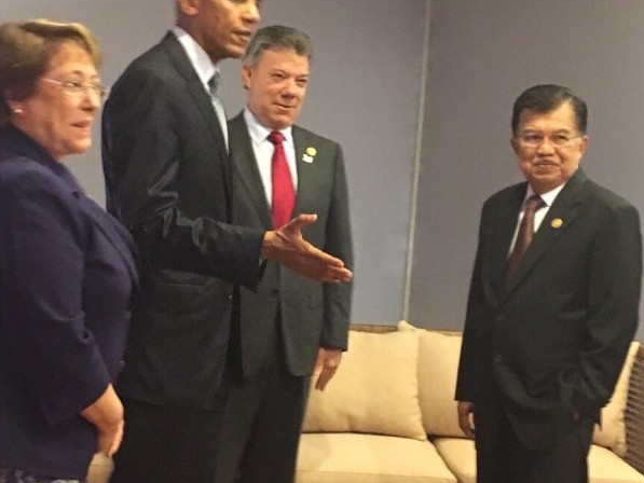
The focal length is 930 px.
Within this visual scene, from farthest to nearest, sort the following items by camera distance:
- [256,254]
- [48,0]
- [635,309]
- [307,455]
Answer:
[48,0] → [307,455] → [635,309] → [256,254]

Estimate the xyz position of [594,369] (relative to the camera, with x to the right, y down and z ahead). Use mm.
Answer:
(619, 290, 2079)

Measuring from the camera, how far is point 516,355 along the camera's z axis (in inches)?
85.4

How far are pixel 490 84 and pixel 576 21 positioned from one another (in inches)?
18.1

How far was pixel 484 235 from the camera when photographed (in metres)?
2.39

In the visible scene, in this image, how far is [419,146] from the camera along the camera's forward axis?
428 centimetres

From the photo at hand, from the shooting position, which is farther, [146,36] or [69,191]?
[146,36]

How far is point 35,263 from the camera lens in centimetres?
145

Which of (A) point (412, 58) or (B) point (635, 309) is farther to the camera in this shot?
(A) point (412, 58)

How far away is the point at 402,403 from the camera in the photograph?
3.24m

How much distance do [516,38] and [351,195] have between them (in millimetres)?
997

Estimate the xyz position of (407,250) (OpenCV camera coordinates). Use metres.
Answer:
(0.40, 0.04, 4.32)

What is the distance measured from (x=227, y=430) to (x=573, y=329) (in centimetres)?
84

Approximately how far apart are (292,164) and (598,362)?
877mm

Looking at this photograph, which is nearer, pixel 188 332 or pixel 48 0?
pixel 188 332

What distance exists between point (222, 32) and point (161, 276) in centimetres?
52

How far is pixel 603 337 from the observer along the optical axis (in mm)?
2087

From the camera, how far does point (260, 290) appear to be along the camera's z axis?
2.16m

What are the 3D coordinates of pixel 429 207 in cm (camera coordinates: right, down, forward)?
(50, -16, 426)

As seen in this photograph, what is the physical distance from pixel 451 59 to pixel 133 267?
9.25 ft

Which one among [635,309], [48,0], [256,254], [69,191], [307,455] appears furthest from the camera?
[48,0]

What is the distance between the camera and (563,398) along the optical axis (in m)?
2.09

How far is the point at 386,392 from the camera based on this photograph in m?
3.25
